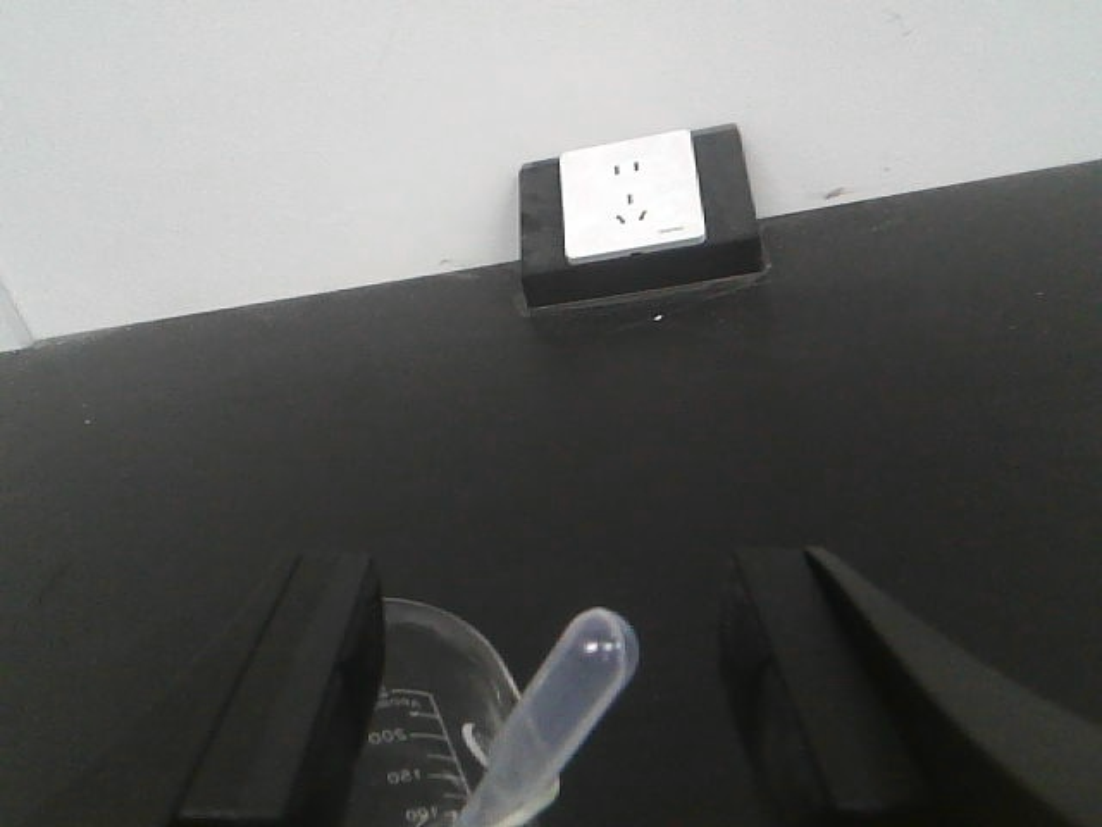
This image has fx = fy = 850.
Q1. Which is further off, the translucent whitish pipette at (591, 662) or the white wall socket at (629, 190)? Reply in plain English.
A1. Of the translucent whitish pipette at (591, 662) and the white wall socket at (629, 190), the one farther from the camera is the white wall socket.

